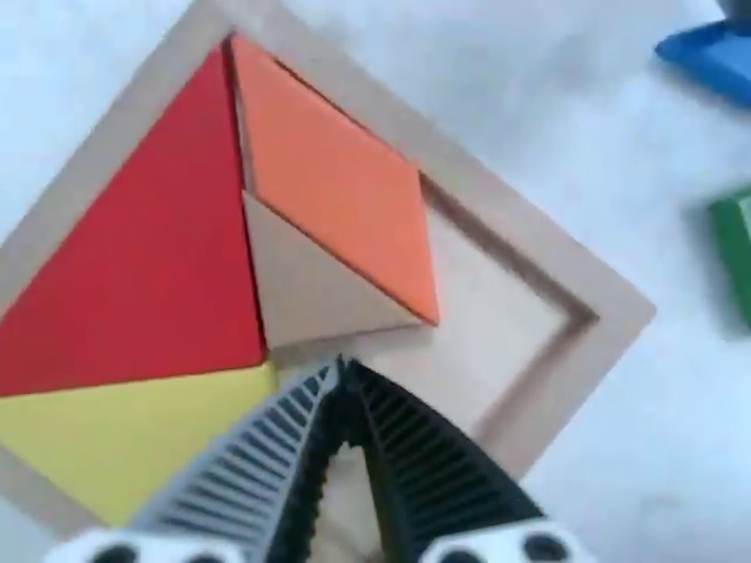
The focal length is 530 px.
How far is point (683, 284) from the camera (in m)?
0.12
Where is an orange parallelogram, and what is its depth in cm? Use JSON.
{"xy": [342, 176], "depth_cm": 11.3}
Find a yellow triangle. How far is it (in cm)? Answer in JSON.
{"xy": [107, 440], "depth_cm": 11.5}
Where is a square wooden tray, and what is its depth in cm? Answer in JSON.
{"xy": [587, 313], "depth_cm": 12.1}
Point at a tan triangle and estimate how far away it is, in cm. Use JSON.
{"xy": [308, 286], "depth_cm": 11.3}
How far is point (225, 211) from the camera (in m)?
0.11
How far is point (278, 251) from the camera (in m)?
0.11
